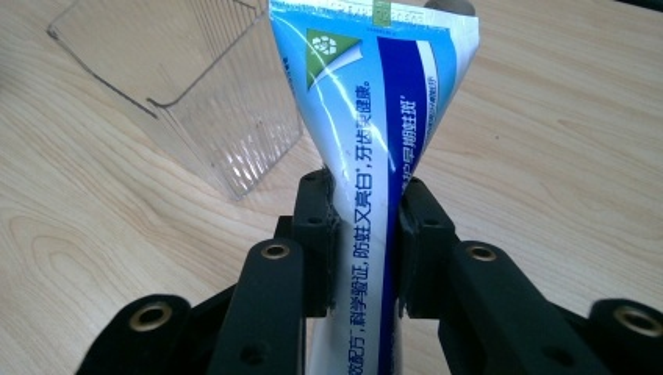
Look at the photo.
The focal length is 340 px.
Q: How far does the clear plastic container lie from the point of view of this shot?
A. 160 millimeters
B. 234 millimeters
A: A
